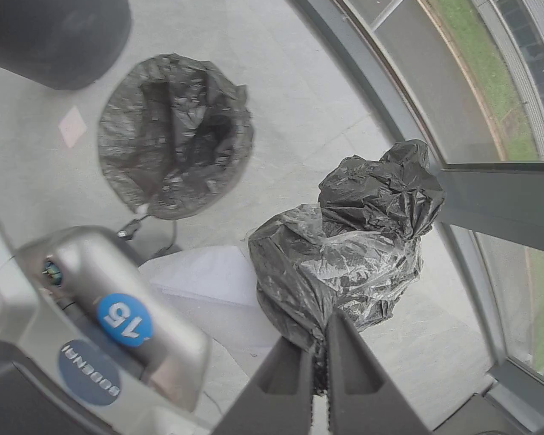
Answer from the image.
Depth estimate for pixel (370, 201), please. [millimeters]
86 mm

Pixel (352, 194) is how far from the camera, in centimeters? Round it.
9 cm

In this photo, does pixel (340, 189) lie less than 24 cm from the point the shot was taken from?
yes

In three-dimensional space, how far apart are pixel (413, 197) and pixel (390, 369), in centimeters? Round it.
93 cm

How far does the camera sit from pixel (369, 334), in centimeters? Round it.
65 cm

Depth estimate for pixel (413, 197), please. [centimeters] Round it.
8 cm

